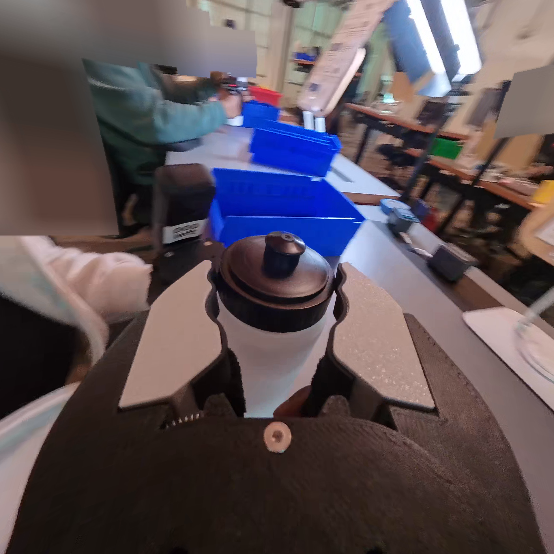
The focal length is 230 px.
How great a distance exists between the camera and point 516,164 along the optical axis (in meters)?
1.467

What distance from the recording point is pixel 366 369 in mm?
69

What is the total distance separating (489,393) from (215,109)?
0.959m

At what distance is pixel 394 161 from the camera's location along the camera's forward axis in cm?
261.2

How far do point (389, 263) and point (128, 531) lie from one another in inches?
23.34

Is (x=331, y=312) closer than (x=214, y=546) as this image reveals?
No

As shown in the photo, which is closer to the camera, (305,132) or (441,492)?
(441,492)

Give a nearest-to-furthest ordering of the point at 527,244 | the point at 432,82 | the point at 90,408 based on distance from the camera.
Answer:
1. the point at 90,408
2. the point at 527,244
3. the point at 432,82

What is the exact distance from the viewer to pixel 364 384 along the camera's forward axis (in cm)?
6.5

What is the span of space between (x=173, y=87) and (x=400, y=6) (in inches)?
31.12

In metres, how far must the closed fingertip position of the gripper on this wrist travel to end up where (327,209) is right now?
0.487

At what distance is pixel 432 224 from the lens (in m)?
2.077

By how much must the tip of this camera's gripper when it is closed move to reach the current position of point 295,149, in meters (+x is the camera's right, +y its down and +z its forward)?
(0.062, -0.409, 0.612)

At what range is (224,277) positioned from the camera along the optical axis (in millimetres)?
115

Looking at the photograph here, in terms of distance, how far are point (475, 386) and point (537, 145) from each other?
6.012 feet

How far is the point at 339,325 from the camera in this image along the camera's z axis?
0.083 metres

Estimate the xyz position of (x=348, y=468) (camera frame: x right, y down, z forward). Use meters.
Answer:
(0.014, 0.038, 0.046)

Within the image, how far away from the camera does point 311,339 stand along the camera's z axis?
0.133 metres

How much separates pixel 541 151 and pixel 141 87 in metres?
2.367

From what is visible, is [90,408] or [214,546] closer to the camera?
[214,546]

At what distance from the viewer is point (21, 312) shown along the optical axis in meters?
0.181

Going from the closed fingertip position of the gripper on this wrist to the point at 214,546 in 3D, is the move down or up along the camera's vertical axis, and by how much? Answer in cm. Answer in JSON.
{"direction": "down", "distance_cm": 5.1}

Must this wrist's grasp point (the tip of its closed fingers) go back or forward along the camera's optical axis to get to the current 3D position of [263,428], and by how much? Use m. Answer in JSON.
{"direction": "back", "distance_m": 0.093}

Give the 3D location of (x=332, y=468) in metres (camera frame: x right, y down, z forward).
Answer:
(0.011, 0.038, 0.046)

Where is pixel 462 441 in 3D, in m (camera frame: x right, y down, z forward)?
(0.043, 0.038, 0.054)

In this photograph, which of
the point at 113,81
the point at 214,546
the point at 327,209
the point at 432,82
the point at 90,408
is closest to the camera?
the point at 214,546
